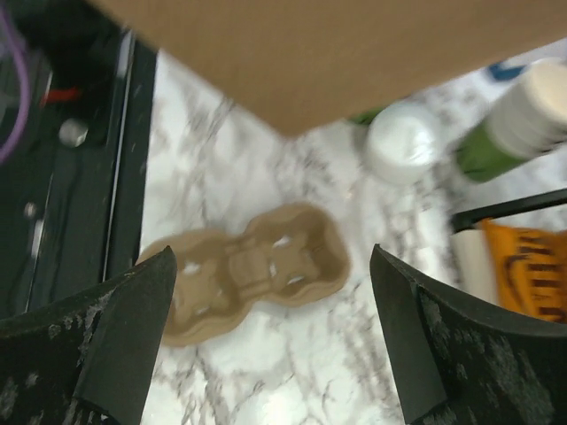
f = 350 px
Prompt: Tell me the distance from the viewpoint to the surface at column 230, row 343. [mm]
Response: 355

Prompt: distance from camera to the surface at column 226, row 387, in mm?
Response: 340

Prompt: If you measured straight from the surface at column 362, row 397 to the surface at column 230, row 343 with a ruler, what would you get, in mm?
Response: 149

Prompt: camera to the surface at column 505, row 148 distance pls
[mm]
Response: 399

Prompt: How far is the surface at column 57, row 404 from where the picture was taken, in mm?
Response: 72

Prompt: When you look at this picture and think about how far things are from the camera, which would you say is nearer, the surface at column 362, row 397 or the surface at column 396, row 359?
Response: surface at column 396, row 359

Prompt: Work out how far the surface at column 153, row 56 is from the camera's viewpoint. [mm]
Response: 471

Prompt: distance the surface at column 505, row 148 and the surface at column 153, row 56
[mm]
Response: 463

